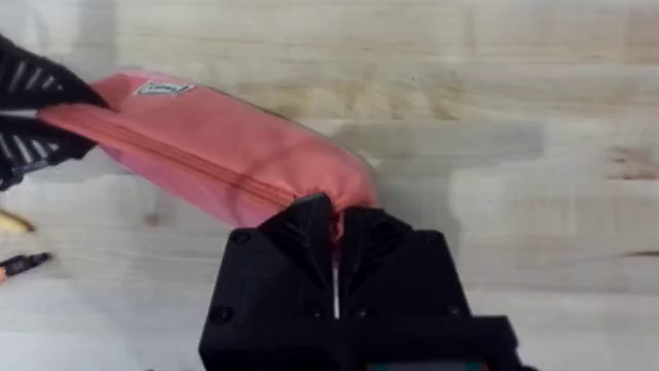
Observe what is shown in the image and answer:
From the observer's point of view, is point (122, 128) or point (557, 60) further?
point (557, 60)

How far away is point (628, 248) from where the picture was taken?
29.8 cm

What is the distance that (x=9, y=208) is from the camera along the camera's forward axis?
1.031 ft

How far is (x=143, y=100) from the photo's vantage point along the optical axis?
0.247 m

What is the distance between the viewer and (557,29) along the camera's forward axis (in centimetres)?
29.6

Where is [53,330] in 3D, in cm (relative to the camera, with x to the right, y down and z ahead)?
(-23.6, 12.6, 31.5)

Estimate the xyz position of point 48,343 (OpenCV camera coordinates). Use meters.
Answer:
(-0.239, 0.137, 0.316)

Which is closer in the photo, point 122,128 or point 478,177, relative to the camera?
point 122,128

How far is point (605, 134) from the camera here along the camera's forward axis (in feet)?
0.973

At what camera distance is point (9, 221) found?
1.013 ft

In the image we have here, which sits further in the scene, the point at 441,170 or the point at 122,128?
the point at 441,170

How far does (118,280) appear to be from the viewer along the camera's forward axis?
312 mm

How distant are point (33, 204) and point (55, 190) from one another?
0.88 inches

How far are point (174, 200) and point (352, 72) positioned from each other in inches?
7.03

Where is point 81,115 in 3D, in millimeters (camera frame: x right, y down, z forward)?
(-148, -38, 220)

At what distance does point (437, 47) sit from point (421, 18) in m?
0.027

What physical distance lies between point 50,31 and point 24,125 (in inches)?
5.89

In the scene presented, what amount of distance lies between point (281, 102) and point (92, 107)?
13.1 centimetres

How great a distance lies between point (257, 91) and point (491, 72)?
18.7 centimetres

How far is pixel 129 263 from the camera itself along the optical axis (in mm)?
312

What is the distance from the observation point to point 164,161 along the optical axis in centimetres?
22.1
